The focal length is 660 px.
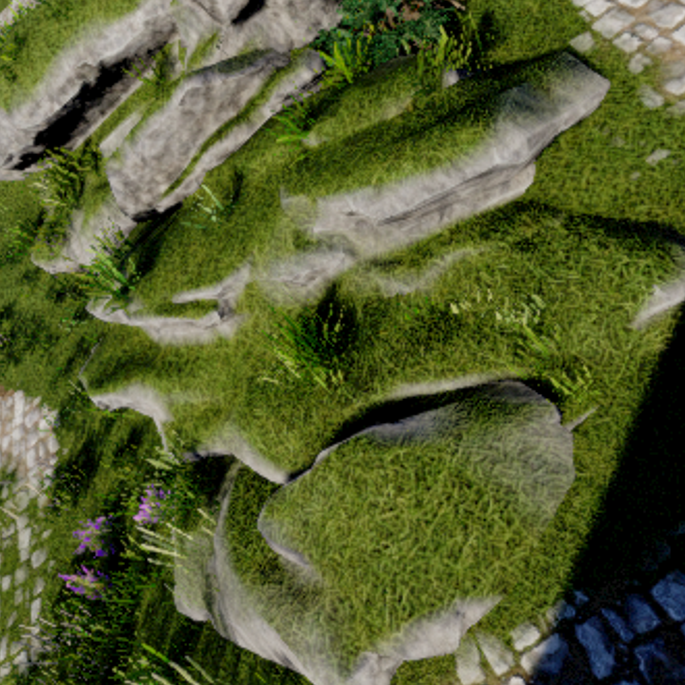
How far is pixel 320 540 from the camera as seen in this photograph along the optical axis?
222 inches

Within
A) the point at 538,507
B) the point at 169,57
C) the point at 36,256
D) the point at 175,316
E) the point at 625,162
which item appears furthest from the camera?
the point at 36,256

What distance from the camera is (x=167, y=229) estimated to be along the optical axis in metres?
8.95

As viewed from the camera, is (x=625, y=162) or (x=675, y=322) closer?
(x=675, y=322)

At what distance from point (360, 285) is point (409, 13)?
3.47 meters

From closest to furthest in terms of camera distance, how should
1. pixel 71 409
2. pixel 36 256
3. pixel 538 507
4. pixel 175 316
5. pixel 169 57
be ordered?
pixel 538 507 < pixel 175 316 < pixel 169 57 < pixel 71 409 < pixel 36 256

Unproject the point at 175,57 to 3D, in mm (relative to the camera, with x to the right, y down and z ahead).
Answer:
(-2699, -4597, 10179)

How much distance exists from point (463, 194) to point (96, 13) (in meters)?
7.06

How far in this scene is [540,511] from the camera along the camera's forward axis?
530 centimetres

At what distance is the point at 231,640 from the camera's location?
22.4 feet

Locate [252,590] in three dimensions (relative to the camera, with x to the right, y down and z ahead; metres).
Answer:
(-0.82, 2.16, 5.99)

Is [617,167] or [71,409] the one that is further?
[71,409]

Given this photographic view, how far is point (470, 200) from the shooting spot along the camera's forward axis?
21.2 ft

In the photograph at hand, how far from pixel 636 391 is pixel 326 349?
269 cm

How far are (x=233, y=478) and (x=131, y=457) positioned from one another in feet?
13.2

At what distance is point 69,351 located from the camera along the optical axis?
1268 cm

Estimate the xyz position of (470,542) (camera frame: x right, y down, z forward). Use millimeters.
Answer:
(956, 1512, 5304)

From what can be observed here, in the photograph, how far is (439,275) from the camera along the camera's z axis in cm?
642

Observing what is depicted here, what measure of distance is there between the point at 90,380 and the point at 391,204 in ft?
17.1

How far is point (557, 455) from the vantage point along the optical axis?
538cm

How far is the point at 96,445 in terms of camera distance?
1123 cm

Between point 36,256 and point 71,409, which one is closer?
point 71,409

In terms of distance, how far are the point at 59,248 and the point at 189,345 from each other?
7222mm
